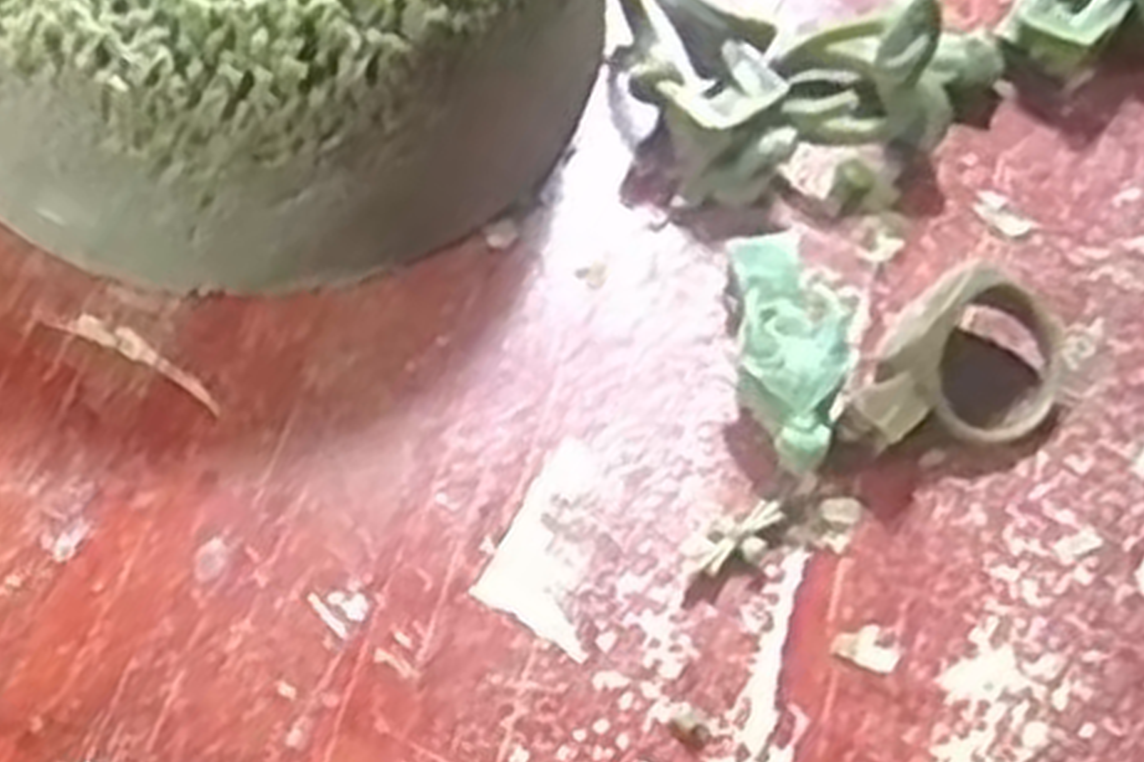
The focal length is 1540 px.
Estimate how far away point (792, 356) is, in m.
0.223
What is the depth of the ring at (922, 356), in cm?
22.7
